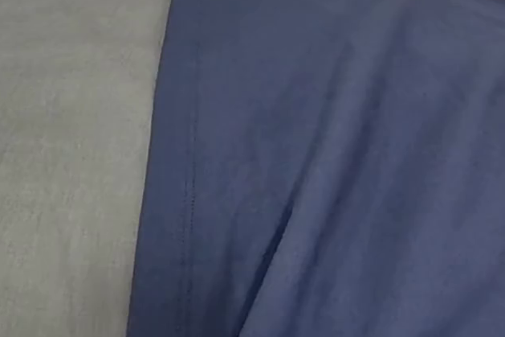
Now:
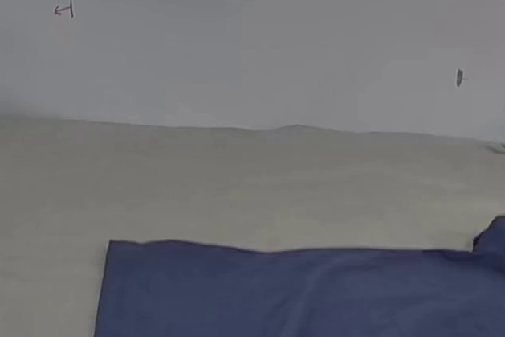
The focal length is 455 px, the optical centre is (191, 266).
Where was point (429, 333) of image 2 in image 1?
out of view
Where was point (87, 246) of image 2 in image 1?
out of view
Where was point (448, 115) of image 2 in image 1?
out of view
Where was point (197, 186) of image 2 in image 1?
out of view
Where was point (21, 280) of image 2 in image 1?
out of view
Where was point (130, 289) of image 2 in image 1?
out of view
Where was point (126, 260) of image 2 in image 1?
out of view
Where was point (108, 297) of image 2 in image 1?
out of view
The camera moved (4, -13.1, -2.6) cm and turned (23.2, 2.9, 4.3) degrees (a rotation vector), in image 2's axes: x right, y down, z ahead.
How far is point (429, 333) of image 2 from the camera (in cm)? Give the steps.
Match in image 1: out of view, so can't triangulate
Estimated depth ≈ 37.9 cm
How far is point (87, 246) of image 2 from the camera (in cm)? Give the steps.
Match in image 1: out of view, so can't triangulate
Estimated depth ≈ 49.0 cm
